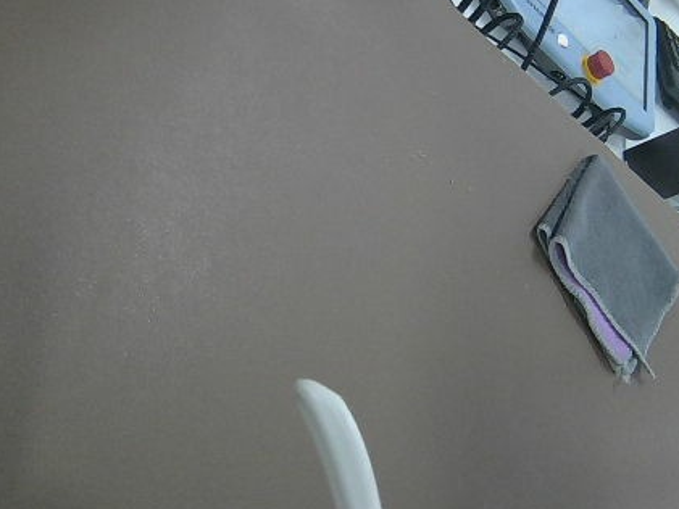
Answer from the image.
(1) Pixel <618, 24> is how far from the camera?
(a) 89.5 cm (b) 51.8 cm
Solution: a
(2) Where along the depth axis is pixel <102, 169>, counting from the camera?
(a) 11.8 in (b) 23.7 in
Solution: a
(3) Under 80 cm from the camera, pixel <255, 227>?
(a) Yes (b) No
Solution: a
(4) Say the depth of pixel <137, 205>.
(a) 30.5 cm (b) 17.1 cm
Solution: a
